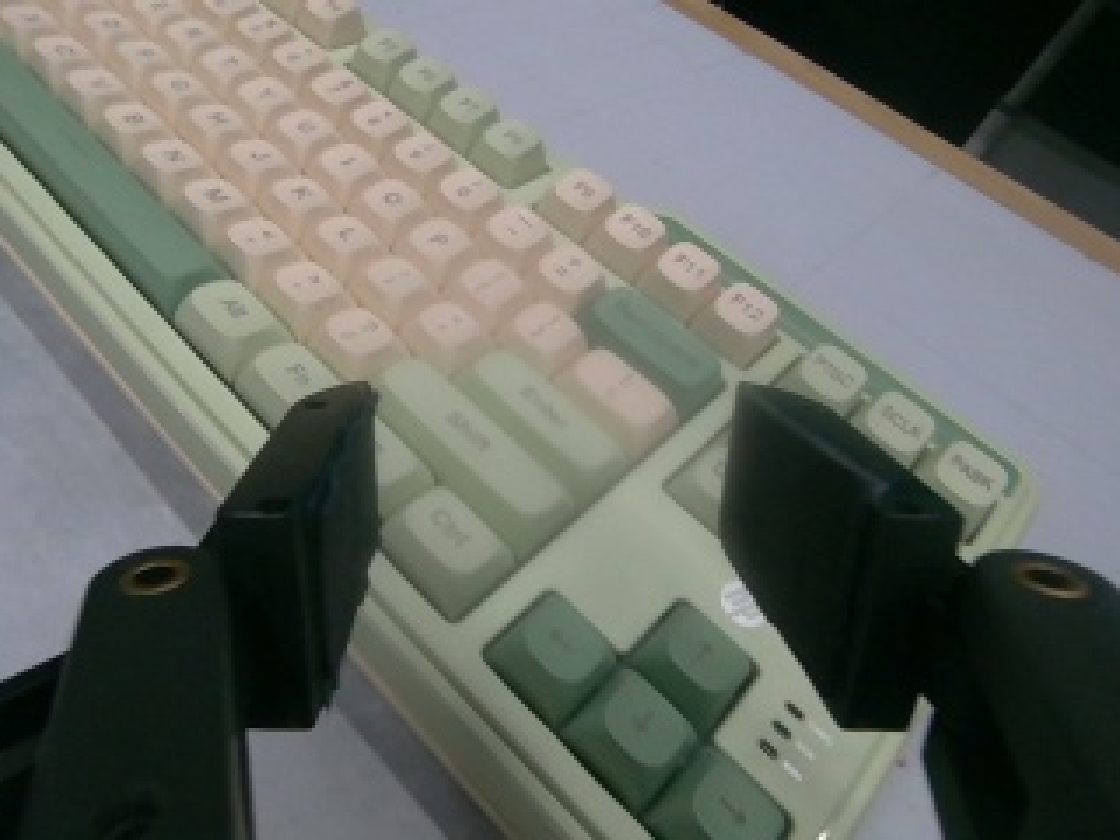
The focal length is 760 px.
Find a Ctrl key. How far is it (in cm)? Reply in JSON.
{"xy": [446, 551], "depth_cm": 14.2}
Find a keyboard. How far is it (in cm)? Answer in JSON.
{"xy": [267, 197], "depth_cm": 19.6}
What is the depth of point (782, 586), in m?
0.090
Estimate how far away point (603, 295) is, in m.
0.198
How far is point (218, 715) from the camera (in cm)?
5.4
